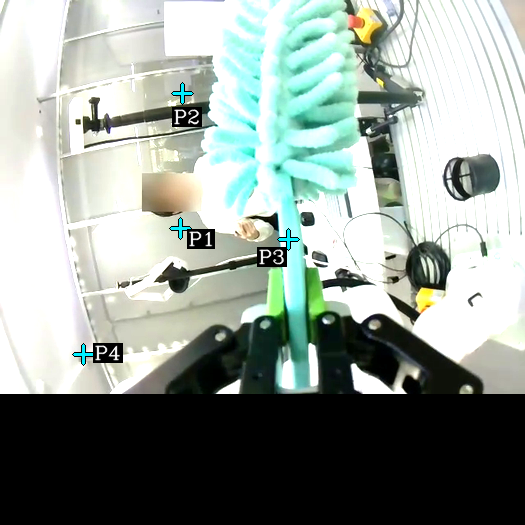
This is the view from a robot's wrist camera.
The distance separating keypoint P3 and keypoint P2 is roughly 9.0 ft.
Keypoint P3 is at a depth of 0.4 ft.
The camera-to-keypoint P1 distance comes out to 8.4 ft.
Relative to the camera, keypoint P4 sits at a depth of 7.5 ft.
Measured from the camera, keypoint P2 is 8.4 ft away.
